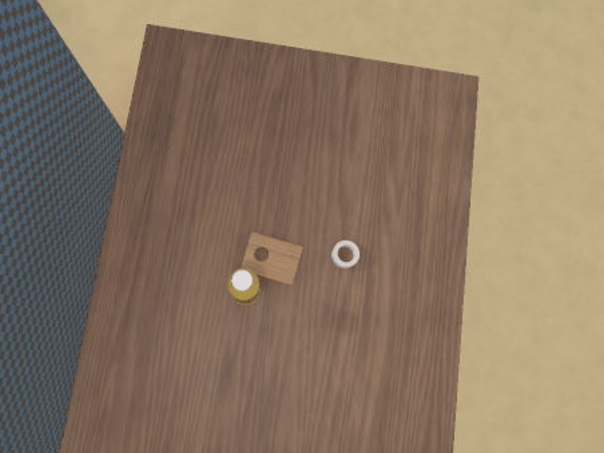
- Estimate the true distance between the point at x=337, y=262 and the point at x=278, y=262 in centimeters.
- about 10 centimeters
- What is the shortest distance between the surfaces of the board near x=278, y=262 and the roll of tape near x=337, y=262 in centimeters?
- about 5 centimeters
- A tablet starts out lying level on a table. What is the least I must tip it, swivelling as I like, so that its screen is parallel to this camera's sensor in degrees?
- about 14°
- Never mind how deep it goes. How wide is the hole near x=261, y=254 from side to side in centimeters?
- about 3 centimeters
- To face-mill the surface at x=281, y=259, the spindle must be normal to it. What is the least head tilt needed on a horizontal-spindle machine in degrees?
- about 90°
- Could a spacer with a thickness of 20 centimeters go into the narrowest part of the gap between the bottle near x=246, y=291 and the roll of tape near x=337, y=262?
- no
